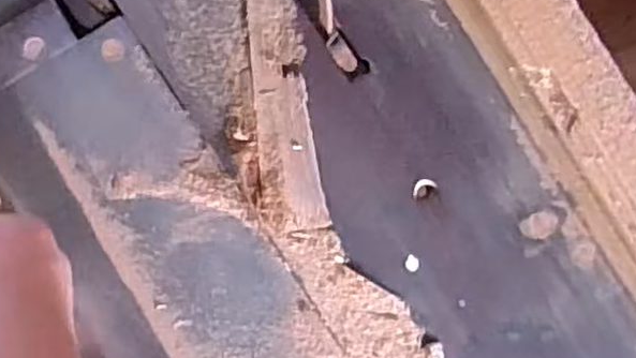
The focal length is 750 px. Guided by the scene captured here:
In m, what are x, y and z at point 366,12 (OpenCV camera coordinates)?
(0.029, -0.102, 0.457)

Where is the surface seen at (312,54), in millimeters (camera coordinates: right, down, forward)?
(-3, -75, 449)

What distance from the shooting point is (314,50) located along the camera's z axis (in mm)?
450

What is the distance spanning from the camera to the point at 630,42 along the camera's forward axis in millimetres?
754

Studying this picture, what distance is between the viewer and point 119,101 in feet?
1.41

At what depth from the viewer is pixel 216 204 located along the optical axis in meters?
0.44

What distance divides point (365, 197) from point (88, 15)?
0.20 metres

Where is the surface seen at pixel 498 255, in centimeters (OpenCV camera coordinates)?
(11.1, 4.7, 47.4)

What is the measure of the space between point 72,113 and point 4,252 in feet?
0.34

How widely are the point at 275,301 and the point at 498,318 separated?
5.47 inches

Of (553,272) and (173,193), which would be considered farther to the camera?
(553,272)

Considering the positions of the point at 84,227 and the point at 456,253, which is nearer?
the point at 84,227

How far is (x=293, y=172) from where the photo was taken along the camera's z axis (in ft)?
1.46

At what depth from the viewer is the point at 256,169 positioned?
0.44m

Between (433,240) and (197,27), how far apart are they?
0.632 ft

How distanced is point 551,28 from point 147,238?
0.868 feet

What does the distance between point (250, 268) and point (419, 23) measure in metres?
0.18

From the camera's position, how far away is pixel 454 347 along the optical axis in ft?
1.53

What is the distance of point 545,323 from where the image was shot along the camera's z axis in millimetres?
478

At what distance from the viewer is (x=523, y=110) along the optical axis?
0.47 metres
